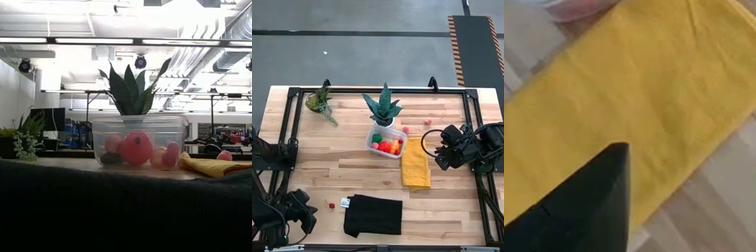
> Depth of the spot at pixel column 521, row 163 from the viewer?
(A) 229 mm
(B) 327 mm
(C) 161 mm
(B)
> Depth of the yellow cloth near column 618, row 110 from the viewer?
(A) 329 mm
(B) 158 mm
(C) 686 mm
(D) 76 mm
(A)
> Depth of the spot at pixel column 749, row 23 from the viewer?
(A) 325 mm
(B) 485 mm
(A)
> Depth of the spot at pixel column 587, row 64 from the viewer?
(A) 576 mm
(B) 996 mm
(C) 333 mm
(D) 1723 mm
(C)
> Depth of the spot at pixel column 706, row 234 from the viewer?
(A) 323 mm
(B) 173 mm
(A)
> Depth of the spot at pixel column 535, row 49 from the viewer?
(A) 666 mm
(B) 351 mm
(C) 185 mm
(B)
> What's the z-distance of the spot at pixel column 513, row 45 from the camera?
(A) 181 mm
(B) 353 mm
(B)
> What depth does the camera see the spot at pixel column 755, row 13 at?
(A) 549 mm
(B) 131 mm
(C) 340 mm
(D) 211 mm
(C)
